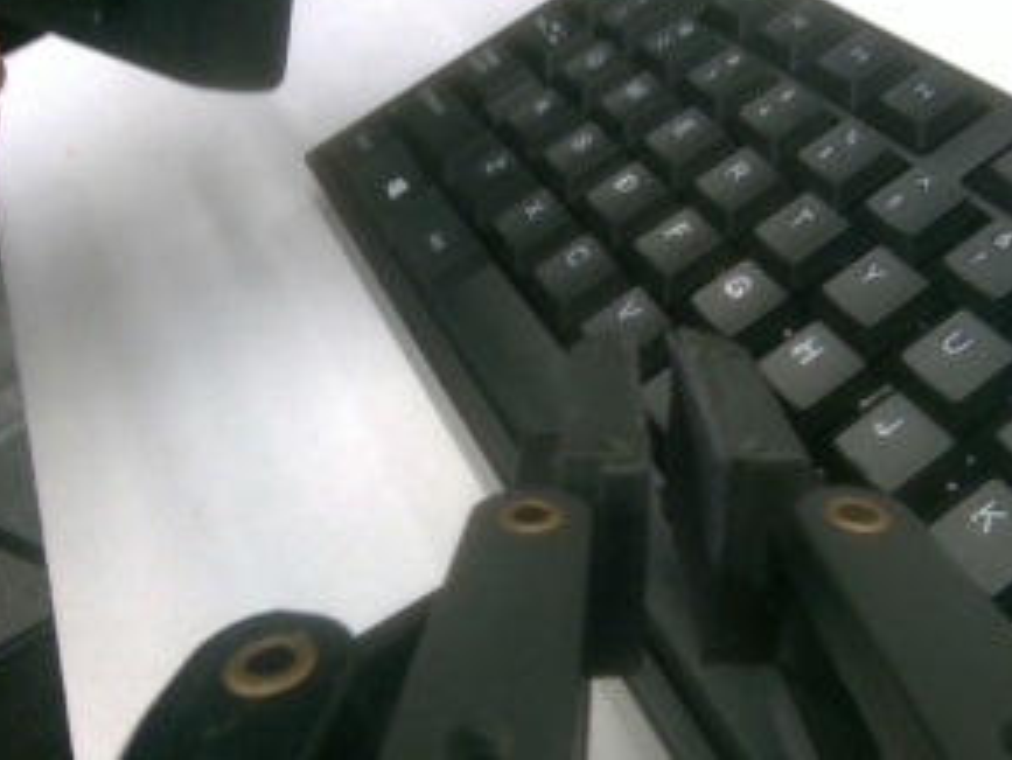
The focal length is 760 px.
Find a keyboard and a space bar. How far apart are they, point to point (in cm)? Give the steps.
Keyboard: pixel (695, 155), depth ≈ 16.4 cm
Space bar: pixel (498, 337), depth ≈ 15.2 cm
Difference in the image plane ≈ 5.7 cm
Depth difference = 16.4 - 15.2 = 1.2 cm
Total distance = √(difference in the image plane² + depth difference²) = √(5.7² + 1.2²) = 5.8 cm
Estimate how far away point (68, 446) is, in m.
0.187
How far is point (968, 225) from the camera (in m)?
0.139
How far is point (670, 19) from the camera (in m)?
0.194
